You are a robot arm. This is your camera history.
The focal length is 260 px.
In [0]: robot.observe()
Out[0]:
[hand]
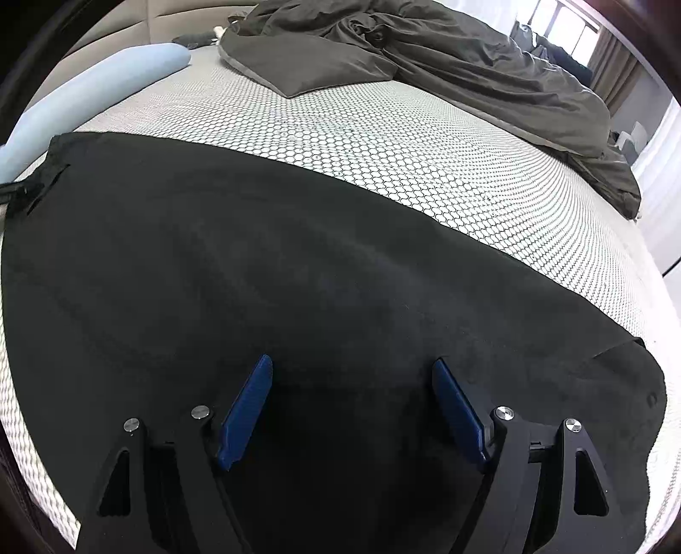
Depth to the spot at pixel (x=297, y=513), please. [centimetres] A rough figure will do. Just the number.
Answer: 9
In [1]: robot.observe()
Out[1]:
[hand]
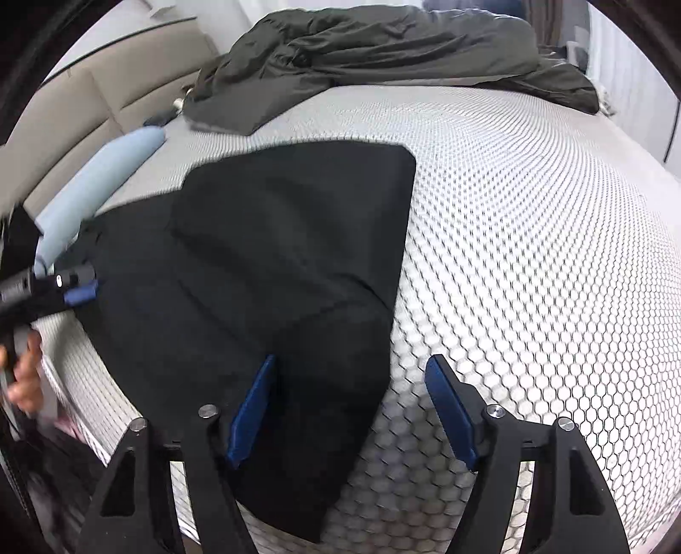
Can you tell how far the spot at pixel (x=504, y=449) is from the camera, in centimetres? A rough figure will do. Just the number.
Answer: 5
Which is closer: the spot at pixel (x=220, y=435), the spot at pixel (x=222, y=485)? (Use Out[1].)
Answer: spot at pixel (x=222, y=485)
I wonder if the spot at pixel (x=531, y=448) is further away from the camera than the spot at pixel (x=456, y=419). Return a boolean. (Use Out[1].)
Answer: false
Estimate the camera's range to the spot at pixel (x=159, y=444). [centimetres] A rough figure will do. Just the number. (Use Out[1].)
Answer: 5
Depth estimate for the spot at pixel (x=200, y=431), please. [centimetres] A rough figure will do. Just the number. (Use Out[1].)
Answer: 6
